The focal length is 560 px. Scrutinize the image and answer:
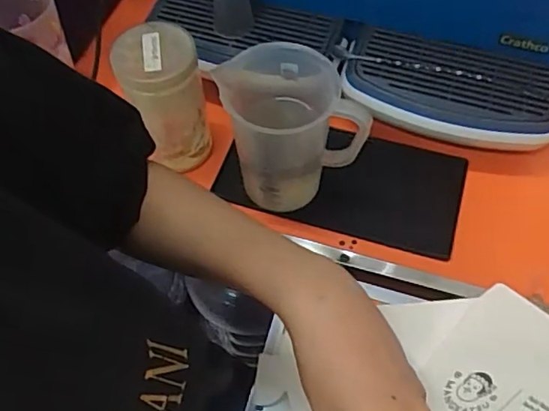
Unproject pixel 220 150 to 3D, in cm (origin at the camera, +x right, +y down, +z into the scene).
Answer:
(-7.3, -7.5, 75.7)

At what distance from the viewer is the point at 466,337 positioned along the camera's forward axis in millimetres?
345

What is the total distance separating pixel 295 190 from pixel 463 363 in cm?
33.4

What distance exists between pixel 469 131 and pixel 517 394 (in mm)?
357

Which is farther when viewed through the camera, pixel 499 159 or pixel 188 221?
pixel 499 159

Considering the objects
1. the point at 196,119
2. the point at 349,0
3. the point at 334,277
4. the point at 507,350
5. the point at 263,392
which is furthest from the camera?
the point at 349,0

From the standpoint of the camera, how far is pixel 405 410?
297 mm

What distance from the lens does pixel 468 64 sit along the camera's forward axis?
0.662 m

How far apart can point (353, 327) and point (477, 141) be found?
42.8cm

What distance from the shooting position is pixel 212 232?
1.189 feet

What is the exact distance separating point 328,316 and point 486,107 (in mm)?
439

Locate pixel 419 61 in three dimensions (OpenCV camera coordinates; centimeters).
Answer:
(17.6, -17.5, 67.3)

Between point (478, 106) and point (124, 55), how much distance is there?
40.3 cm

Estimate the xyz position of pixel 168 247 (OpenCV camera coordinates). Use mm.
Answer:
(-74, 30, 388)

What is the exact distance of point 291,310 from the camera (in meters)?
0.312

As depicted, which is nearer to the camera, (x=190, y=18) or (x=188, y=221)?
(x=188, y=221)

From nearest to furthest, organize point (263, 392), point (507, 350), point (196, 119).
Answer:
point (507, 350), point (263, 392), point (196, 119)

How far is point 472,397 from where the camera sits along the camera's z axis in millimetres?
360

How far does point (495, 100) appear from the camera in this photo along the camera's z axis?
0.648 m

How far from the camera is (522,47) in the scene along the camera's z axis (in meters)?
0.657

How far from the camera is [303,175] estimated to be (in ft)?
2.159

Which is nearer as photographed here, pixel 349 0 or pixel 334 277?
pixel 334 277

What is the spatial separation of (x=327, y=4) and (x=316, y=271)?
51.0 cm
